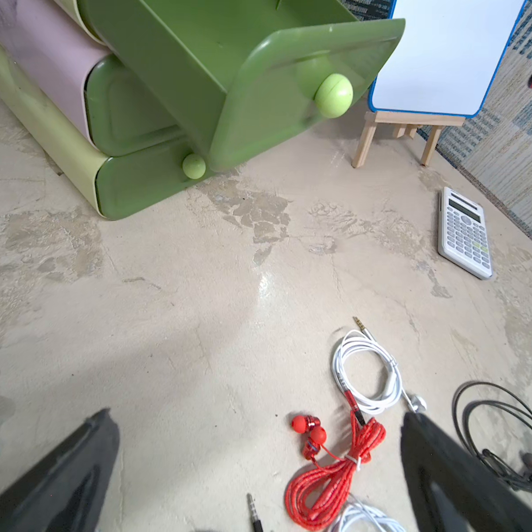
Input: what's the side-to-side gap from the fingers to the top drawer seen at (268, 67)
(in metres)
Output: right by 0.003
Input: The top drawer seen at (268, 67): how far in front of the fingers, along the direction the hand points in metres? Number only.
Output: 0.085
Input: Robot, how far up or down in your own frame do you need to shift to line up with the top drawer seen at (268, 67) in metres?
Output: up by 0.099
